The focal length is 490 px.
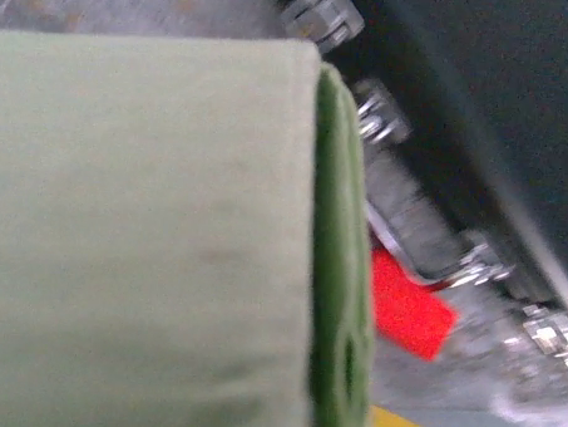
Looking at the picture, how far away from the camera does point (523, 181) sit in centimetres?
22.1

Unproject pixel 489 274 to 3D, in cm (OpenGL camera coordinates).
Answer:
(10.7, -3.2, -25.7)

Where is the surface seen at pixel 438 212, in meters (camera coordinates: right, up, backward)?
(0.087, 0.000, -0.278)

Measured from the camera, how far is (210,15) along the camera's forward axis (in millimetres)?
225

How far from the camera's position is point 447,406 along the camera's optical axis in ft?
0.946

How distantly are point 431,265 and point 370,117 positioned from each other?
0.332 feet

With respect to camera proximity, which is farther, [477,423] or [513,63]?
[477,423]

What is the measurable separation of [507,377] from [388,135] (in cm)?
18.2

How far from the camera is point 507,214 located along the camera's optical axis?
22.7 centimetres

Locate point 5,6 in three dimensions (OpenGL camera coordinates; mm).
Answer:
(-111, 83, -193)

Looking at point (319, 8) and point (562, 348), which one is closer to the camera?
point (319, 8)

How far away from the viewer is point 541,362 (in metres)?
0.317

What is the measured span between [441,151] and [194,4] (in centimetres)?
13.0

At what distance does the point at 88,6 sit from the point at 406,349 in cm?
21.7

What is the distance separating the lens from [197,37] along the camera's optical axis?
8.77 inches

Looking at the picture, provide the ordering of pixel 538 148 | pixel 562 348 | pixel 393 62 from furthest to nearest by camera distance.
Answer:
pixel 562 348 → pixel 538 148 → pixel 393 62

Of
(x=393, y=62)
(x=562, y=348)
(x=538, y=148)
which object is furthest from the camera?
(x=562, y=348)

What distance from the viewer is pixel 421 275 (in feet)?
0.858

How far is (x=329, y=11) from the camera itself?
0.199 meters

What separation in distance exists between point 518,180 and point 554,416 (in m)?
0.197

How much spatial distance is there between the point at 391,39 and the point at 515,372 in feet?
0.749

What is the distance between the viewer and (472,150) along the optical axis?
212 millimetres
